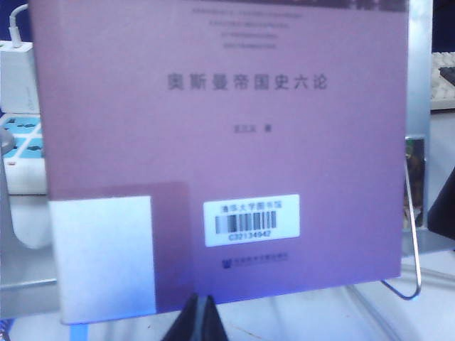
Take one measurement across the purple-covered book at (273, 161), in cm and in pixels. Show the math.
Real span ≈ 14.6 cm
Edges: (46, 161), (403, 161)
Apparent span = 403 − 46 = 357 px
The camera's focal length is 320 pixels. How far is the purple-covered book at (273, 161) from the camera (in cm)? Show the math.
Distance = focal length × real span / apparent span = 320 × 14.6 / 357 = 13.1 cm
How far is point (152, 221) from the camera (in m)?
0.123
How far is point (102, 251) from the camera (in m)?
0.120
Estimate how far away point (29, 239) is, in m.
0.291
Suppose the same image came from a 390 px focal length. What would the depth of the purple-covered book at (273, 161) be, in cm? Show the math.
Distance = focal length × real span / apparent span = 390 × 14.6 / 357 = 15.9 cm
